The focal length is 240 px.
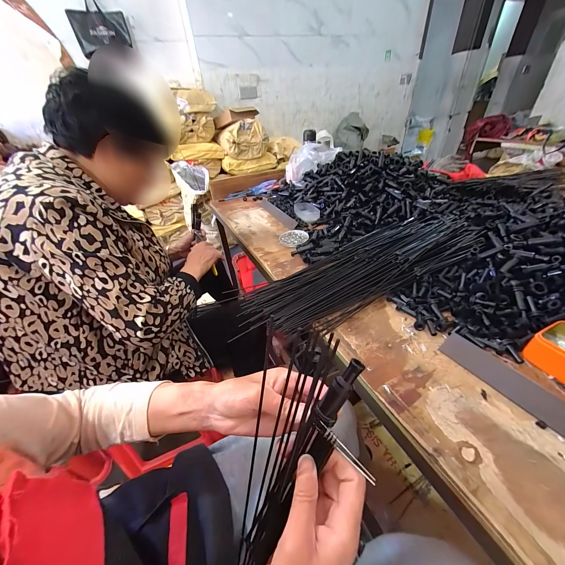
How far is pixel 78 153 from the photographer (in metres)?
0.51

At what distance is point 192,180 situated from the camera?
198.5 cm

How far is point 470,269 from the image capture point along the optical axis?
1.685 feet

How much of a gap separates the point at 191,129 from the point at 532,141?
2.43 m

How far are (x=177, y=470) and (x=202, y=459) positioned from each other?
0.04m

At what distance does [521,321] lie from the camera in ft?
1.35

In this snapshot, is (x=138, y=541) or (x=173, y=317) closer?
(x=138, y=541)

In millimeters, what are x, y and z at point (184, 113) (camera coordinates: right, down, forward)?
(-765, -1321, 1887)

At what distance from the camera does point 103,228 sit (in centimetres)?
45.5

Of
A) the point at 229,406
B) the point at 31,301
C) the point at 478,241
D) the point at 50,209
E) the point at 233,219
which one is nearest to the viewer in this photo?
the point at 229,406

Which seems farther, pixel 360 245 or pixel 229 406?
pixel 360 245

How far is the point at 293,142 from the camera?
2130mm

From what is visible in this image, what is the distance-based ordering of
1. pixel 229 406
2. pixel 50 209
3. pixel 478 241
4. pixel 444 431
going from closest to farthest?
pixel 229 406 → pixel 444 431 → pixel 50 209 → pixel 478 241

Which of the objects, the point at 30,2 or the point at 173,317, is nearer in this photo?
the point at 173,317

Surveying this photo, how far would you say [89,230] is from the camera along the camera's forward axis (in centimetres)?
43.5

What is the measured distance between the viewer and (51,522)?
0.17 metres

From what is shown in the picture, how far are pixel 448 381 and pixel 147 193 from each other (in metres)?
0.72

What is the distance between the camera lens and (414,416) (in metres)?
0.33

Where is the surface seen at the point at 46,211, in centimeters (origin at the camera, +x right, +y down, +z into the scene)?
(-39.6, -11.8, 40.4)

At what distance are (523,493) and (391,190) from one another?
77.3 cm

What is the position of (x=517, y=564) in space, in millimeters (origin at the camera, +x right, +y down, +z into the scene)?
(222, 266, 228)

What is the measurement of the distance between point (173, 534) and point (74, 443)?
6.89 inches

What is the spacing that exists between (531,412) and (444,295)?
0.21 m
